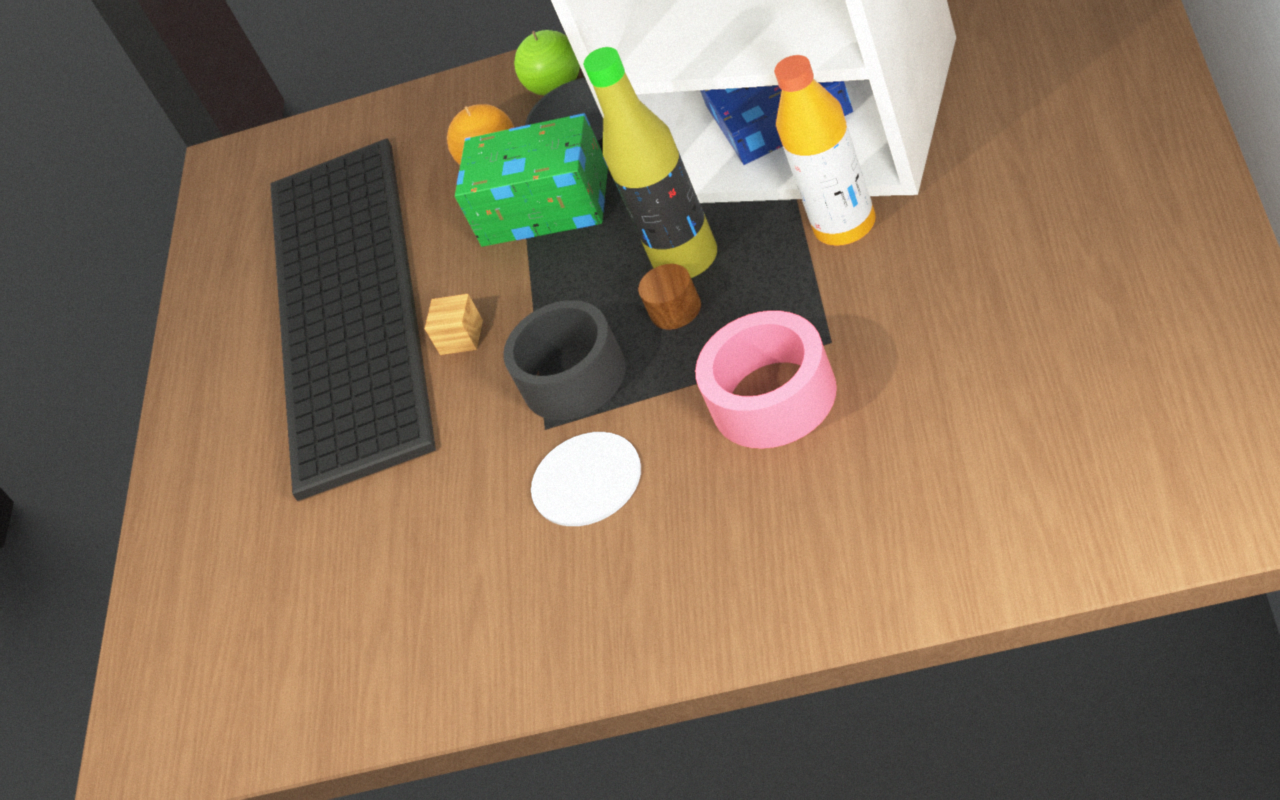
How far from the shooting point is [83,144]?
389.6 centimetres

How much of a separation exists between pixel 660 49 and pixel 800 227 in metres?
0.20

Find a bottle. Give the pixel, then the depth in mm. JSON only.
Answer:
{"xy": [821, 155], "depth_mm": 1590}

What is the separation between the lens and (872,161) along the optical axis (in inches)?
67.05

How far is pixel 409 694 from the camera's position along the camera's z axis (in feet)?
4.91

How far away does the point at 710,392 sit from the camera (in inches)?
60.44

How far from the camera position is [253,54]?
3660 millimetres

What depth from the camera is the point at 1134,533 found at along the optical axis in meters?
1.38

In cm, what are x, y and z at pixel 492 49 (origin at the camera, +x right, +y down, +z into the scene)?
(-28.0, -66.4, 366.1)

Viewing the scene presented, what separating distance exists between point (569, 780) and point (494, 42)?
1646 mm

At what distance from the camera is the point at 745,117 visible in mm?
1734

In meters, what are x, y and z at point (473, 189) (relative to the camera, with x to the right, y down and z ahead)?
(-0.152, -0.192, 1.763)

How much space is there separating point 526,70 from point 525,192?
19.4cm

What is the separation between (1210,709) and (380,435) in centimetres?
116.6

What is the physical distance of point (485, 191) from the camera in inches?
69.26

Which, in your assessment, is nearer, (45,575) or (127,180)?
(45,575)

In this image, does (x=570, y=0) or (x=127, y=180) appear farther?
(x=127, y=180)

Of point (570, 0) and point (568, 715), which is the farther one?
point (570, 0)
